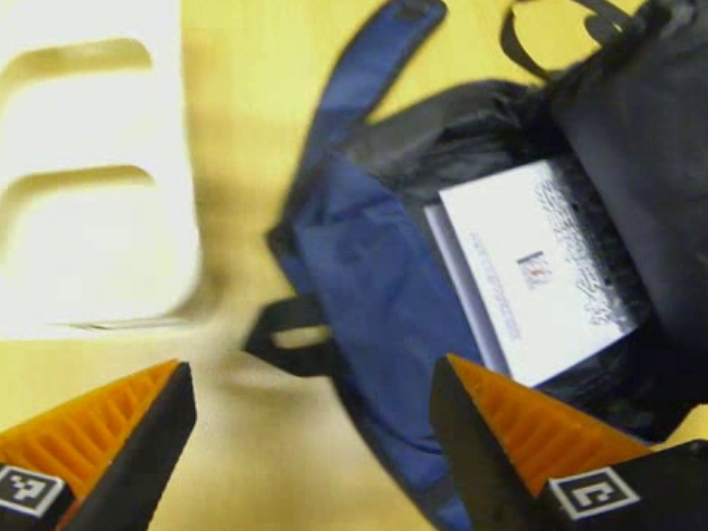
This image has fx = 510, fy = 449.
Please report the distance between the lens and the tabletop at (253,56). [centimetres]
Close to 37.2cm.
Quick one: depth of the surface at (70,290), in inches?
Close to 7.5in.
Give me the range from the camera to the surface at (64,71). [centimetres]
18.1cm, roughly.
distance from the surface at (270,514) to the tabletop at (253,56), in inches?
~16.5in
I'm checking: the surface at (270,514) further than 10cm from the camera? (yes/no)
Yes
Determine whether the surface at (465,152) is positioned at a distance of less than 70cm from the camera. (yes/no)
Yes
